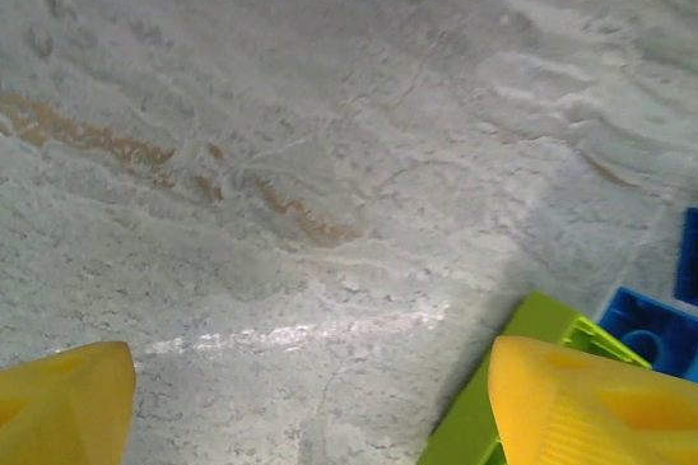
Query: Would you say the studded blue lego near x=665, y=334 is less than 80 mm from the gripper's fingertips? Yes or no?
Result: no
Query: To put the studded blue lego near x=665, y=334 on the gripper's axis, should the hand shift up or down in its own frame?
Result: down
